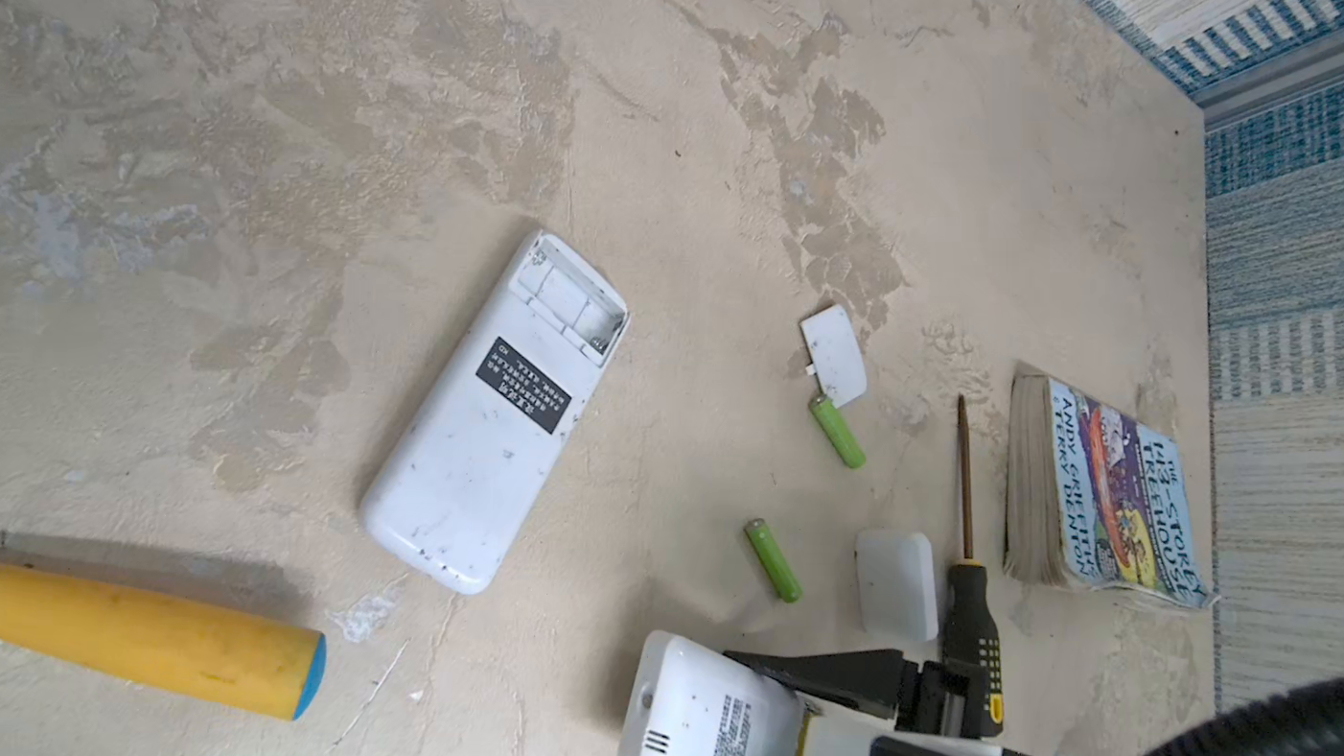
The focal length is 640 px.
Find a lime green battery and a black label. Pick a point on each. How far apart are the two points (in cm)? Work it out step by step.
Lime green battery: at (757, 530), depth: about 31.3 cm
Black label: at (515, 377), depth: about 24.4 cm
Offset across the image: about 12.6 cm
Depth offset = 31.3 - 24.4 = 6.9 cm
Straight-line distance = sqrt(offset across the image^2 + depth offset^2) = sqrt(12.6^2 + 6.9^2) = 14.4 cm
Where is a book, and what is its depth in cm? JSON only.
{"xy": [1096, 497], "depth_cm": 43.4}
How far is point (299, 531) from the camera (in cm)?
22.3
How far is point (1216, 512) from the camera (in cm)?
62.2
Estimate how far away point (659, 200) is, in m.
0.30
